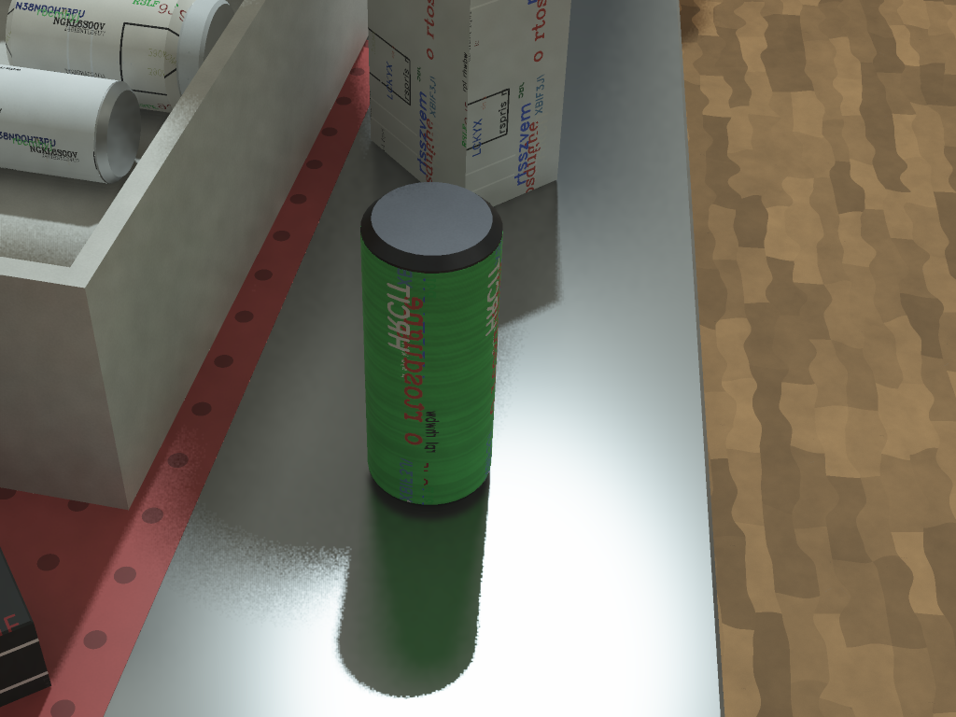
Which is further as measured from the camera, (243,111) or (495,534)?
(243,111)

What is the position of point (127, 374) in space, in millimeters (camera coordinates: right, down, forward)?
(-140, 7, 587)

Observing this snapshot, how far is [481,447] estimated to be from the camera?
0.606 metres

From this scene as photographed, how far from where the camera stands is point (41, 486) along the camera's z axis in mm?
614

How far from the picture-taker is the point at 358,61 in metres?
0.877

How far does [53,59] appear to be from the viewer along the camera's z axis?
790 millimetres

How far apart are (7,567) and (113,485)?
0.073m

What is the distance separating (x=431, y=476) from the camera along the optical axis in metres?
0.602

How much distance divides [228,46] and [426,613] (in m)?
0.268

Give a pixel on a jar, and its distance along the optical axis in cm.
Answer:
(119, 41), 78.0 cm

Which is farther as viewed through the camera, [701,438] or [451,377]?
[701,438]

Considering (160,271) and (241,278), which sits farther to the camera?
(241,278)

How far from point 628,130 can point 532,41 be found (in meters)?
0.128

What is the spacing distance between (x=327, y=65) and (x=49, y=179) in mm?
162

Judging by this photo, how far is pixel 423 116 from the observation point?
758 mm

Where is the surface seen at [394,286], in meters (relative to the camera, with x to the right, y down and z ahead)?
(-0.030, -0.026, 0.538)

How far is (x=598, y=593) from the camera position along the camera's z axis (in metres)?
0.588

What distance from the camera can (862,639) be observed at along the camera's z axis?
1570mm
